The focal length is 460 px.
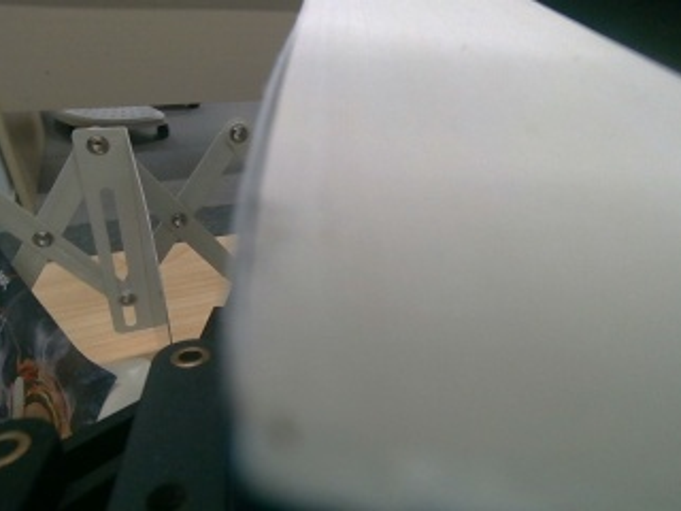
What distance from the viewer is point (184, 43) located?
125.3 centimetres

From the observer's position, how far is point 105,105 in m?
1.276

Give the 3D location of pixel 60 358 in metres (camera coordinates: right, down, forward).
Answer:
(-0.148, 0.055, 0.235)

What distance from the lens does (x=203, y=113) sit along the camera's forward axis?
6.847ft

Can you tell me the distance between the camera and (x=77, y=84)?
3.979ft

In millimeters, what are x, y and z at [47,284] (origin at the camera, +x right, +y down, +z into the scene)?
(-220, 22, 333)

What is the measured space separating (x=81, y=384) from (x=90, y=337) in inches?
2.36

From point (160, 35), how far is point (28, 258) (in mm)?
1199

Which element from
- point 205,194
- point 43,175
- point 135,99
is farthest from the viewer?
point 43,175

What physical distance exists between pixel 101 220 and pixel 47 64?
1221mm

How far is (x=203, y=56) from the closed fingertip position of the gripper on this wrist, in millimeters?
1373

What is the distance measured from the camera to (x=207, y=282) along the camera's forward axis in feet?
1.174

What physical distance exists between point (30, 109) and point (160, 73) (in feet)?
1.193

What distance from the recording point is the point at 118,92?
49.92 inches

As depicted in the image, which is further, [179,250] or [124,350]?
[179,250]

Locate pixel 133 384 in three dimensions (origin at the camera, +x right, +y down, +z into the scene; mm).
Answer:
(-128, 79, 277)

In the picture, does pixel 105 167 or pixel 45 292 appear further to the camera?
pixel 45 292

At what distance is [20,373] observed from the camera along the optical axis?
0.648 ft

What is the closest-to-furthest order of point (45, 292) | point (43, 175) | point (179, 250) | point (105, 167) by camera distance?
point (105, 167) < point (45, 292) < point (179, 250) < point (43, 175)

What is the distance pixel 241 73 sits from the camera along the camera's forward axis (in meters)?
1.370

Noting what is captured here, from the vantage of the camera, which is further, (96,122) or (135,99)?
(96,122)

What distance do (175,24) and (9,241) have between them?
3.910 feet

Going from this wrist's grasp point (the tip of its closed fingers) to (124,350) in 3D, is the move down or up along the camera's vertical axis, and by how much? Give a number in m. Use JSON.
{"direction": "down", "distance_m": 0.055}

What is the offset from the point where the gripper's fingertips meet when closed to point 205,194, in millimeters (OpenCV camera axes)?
(-79, -41, 140)

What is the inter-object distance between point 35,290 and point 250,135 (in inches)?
8.45

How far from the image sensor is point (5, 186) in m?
1.286
